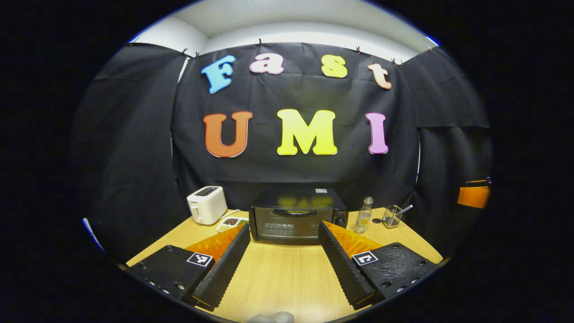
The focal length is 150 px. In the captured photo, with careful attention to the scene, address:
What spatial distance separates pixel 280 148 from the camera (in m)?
0.755

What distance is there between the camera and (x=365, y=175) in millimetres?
759

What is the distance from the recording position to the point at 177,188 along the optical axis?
70.1 cm

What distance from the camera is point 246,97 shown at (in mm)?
720

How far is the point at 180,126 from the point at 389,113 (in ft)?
4.260

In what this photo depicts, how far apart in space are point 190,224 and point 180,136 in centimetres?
56.8

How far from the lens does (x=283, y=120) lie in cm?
73.9

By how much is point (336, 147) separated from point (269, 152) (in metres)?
0.367

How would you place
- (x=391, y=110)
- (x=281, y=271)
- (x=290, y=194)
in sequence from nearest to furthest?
(x=281, y=271) → (x=290, y=194) → (x=391, y=110)

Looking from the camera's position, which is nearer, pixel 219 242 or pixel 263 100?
pixel 219 242

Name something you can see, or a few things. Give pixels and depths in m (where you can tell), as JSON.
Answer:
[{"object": "black electric oven", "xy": [297, 221], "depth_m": 0.427}, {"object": "wooden counter", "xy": [278, 278]}]

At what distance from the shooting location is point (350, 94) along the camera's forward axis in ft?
2.319

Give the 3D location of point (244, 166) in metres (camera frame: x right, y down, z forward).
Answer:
(-0.226, 0.006, 0.758)

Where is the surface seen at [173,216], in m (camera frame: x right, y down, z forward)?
(-0.702, 0.363, 0.635)

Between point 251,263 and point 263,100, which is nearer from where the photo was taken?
point 251,263

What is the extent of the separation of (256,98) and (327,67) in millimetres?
515

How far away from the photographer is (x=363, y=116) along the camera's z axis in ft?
2.368

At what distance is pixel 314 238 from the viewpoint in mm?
434
